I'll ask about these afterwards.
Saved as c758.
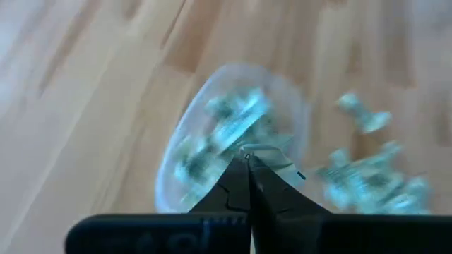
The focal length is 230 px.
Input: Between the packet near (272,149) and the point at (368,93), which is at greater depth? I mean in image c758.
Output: point at (368,93)
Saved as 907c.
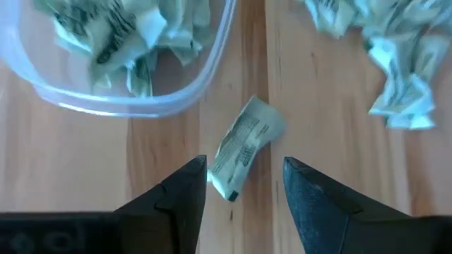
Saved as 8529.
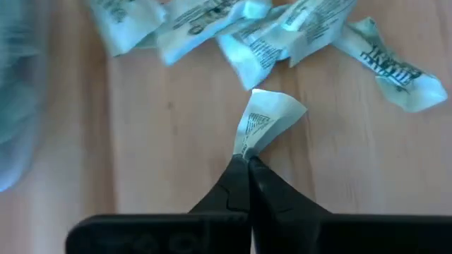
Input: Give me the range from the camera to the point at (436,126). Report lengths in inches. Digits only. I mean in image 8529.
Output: 4.5
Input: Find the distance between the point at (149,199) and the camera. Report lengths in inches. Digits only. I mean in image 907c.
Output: 2.6
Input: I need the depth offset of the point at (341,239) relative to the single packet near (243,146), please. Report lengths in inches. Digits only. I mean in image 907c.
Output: -2.8
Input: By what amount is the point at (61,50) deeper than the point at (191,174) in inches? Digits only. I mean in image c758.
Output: 1.8
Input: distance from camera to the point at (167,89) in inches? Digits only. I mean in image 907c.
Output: 5.5
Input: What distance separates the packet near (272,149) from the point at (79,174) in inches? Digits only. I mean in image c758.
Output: 6.9
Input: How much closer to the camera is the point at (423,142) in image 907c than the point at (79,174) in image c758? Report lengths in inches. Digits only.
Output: 2.2
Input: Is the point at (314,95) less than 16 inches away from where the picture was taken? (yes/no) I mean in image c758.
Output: yes
